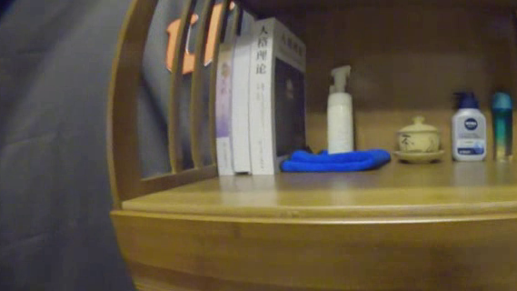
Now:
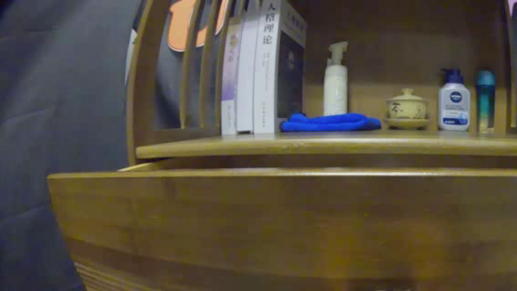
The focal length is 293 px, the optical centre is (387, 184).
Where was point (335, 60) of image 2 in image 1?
[338, 87]
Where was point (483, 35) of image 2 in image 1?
[498, 52]
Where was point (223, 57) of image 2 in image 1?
[215, 89]
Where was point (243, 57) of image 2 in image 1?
[236, 89]
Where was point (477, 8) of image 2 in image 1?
[489, 22]
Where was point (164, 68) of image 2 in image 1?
[164, 93]
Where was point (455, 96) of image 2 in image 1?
[470, 123]
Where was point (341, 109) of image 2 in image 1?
[346, 142]
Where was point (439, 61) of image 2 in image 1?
[451, 83]
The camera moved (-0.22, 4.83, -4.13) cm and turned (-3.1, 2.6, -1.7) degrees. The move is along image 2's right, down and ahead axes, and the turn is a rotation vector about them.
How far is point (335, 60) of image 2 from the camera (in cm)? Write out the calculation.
Match in image 1: (338, 87)
Lens distortion: too large to triangulate
Depth by eye ≈ 51.4 cm
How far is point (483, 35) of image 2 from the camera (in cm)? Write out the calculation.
Match in image 1: (498, 52)
Lens distortion: too large to triangulate
Depth by eye ≈ 53.1 cm
